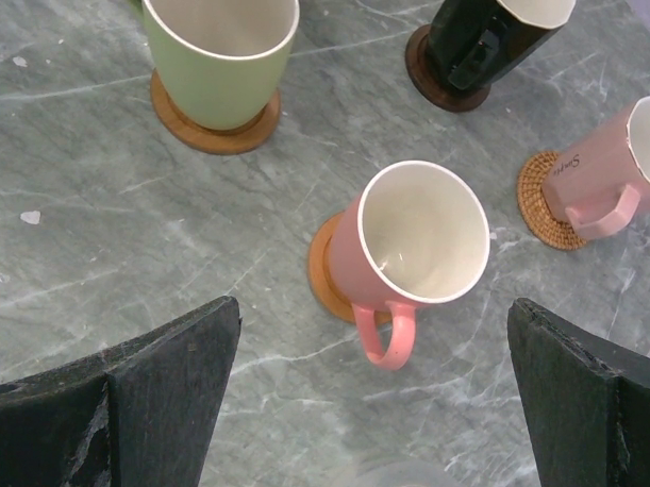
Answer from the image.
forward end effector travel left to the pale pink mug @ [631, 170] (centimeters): 17
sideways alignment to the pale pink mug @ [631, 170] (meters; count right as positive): 0.18
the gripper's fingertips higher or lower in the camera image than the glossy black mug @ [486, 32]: lower
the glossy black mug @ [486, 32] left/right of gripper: right
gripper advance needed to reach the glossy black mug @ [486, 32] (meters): 0.25
